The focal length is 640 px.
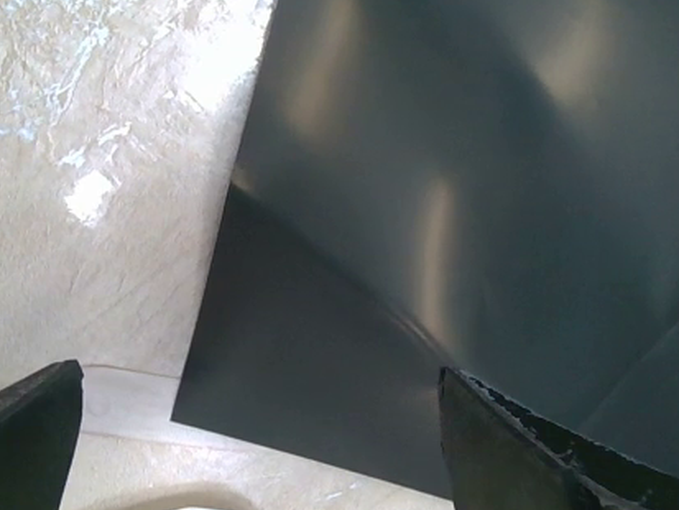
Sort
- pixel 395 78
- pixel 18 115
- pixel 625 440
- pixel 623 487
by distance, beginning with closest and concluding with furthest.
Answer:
1. pixel 623 487
2. pixel 18 115
3. pixel 395 78
4. pixel 625 440

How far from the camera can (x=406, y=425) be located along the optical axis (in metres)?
0.259

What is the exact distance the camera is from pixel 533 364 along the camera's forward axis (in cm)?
26.4

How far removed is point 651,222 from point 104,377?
0.225m

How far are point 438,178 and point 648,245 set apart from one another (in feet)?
0.308

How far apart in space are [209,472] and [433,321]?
107 millimetres

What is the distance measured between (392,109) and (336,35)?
33 millimetres

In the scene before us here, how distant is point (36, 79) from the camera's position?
216 mm

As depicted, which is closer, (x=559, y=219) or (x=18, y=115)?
(x=18, y=115)

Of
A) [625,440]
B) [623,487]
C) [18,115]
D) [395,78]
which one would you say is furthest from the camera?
[625,440]

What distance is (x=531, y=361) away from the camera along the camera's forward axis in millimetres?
263

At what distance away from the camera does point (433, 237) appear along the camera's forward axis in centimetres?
25.0

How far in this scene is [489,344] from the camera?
10.21 inches

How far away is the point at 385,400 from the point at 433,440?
1.07 inches

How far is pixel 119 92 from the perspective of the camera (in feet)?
0.727

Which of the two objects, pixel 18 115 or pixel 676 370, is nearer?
pixel 18 115

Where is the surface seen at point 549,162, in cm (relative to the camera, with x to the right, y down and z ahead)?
(8.1, -3.6, 25.5)

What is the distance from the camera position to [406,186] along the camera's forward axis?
245 mm

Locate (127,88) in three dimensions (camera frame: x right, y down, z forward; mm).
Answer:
(-75, -59, 222)

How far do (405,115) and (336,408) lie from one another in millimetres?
115

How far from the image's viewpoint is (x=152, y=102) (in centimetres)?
22.4

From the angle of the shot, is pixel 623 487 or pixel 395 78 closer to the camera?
pixel 623 487

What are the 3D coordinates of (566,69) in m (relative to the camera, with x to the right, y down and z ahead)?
(0.086, -0.071, 0.252)
